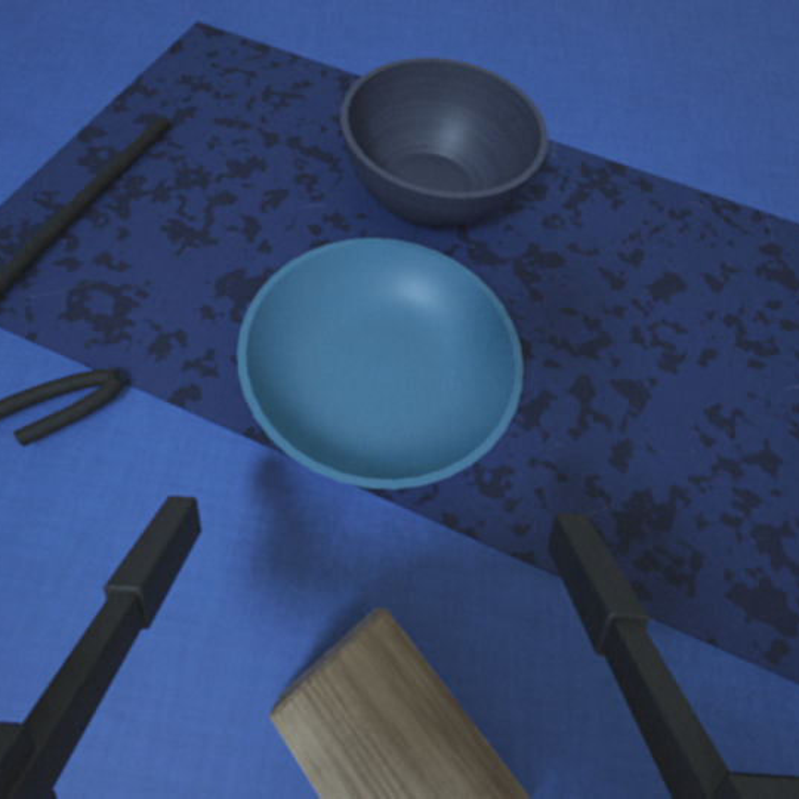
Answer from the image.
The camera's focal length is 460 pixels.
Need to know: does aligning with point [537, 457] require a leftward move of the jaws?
nope

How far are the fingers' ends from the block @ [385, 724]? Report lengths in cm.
Around 5 centimeters, I'd say.

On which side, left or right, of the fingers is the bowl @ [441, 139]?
Pretty sure it's right.

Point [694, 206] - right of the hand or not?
yep

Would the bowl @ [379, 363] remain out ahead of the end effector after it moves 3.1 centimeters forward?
yep

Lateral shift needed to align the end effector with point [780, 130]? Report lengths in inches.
That's 9 inches right.

